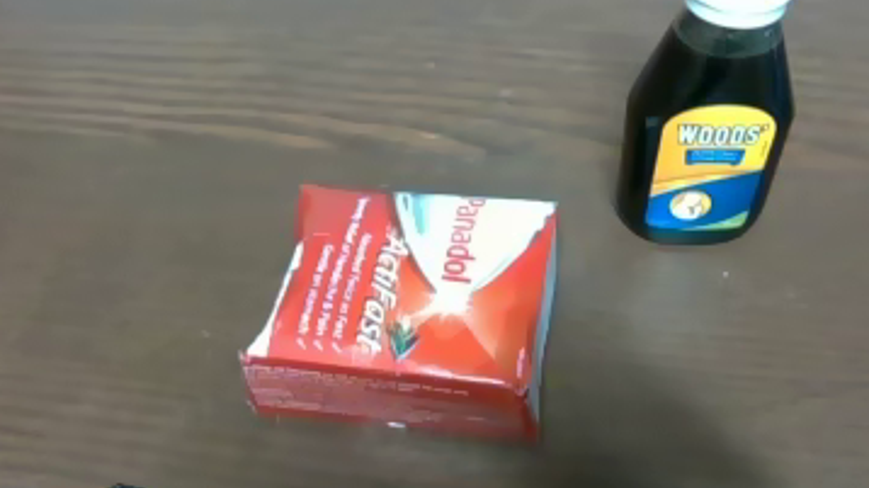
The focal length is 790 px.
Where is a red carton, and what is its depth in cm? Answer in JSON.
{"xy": [404, 311], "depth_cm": 22.3}
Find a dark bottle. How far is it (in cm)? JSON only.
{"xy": [714, 86], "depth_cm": 23.0}
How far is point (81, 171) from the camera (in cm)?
31.2
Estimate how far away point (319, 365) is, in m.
0.217
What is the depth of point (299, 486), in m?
0.226
